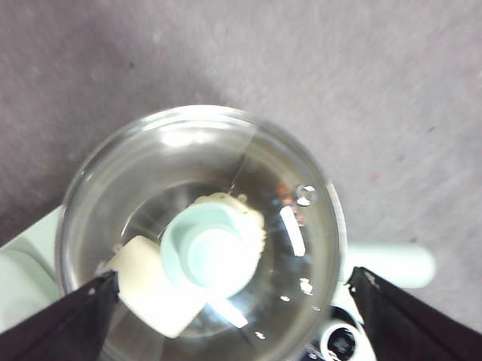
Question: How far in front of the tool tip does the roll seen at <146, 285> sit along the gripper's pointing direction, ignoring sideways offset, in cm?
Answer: approx. 7.2 centimeters

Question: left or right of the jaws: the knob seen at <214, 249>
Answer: left

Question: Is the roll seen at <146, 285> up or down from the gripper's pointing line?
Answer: down

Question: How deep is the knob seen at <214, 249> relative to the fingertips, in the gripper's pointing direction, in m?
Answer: approx. 0.038 meters

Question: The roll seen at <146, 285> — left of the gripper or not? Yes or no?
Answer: yes

